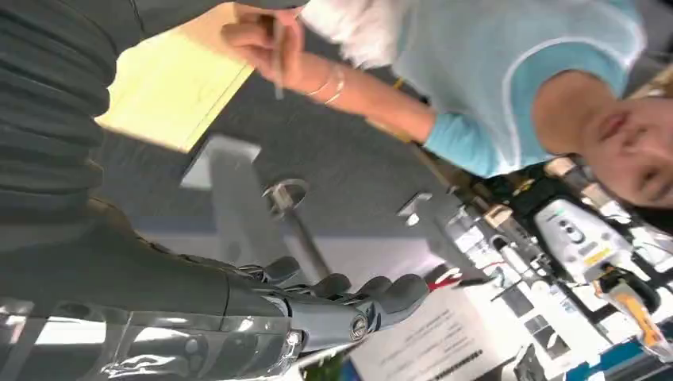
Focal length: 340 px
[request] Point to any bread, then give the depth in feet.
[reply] Can't see any bread
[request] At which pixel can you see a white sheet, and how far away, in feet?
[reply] (444, 338), 22.5 feet
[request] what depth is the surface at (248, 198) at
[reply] ~4.8 feet
